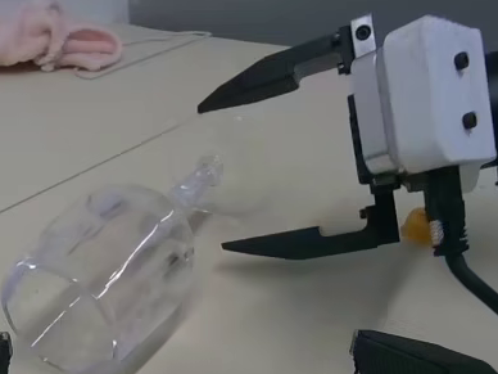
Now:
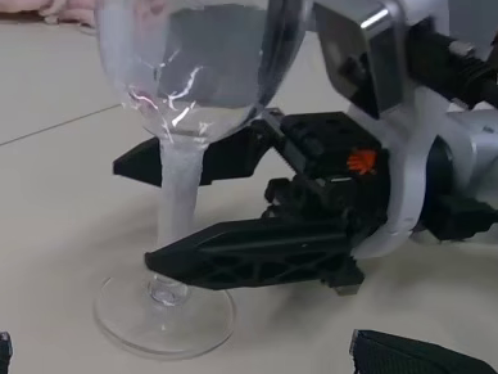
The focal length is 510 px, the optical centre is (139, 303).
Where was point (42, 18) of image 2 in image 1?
[39, 67]
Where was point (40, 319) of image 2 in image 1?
out of view
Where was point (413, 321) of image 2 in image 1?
out of view
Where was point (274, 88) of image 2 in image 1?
moved
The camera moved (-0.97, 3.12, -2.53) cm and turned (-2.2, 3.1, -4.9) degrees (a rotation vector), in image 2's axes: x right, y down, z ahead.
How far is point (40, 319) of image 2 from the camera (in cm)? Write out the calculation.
In image 1: out of view, so can't triangulate
Depth by eye ≈ 22.7 cm
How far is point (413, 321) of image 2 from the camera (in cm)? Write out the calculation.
In image 1: out of view, so can't triangulate
Depth by eye ≈ 24.5 cm
